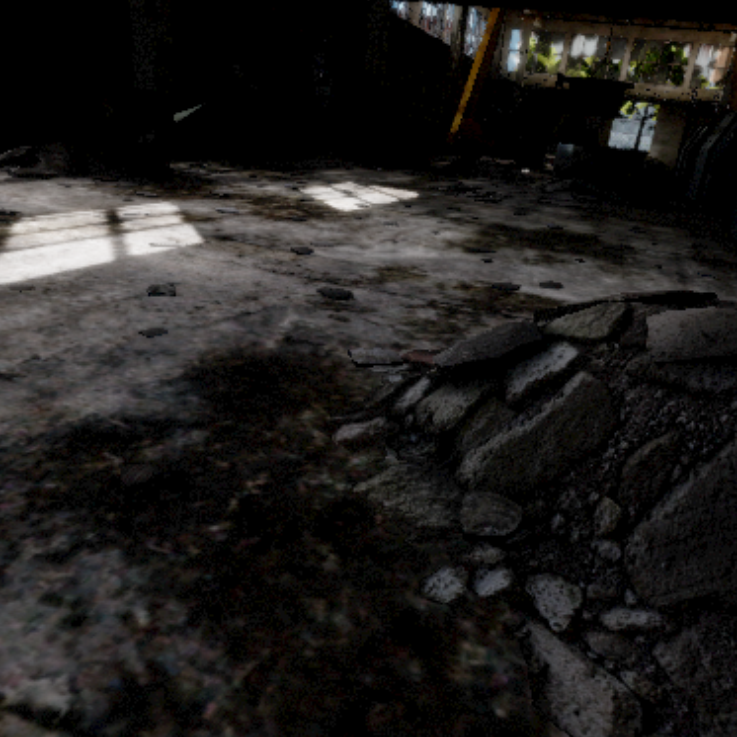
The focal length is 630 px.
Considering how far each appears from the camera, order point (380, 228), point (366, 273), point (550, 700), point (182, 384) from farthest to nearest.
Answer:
point (380, 228) > point (366, 273) > point (182, 384) > point (550, 700)

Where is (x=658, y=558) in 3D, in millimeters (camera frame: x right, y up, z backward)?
(644, -419, -1325)

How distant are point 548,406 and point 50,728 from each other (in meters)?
1.29

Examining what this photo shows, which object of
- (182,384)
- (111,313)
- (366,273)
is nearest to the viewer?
(182,384)

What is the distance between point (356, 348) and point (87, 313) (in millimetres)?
1136

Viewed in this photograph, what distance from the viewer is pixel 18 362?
2219 millimetres

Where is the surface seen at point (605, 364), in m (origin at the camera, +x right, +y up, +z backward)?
(0.67, 0.01, -1.71)

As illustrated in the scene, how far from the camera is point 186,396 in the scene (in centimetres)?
207

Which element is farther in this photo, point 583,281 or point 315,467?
point 583,281

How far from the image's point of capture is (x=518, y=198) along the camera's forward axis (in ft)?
31.7

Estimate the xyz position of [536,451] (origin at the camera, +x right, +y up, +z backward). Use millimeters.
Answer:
(447, -220, -1621)

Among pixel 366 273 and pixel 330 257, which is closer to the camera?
pixel 366 273

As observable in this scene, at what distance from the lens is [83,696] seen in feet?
3.29

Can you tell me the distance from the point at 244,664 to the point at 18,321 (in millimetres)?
2028

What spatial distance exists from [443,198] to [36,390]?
720cm

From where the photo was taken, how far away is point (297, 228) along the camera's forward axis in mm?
5223

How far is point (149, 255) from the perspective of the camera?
12.6 feet

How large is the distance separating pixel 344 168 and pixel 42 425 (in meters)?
10.4

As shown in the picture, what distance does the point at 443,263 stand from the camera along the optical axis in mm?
4429

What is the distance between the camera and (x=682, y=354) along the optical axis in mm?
1639

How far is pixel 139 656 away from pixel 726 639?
3.57 feet

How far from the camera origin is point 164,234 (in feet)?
14.7
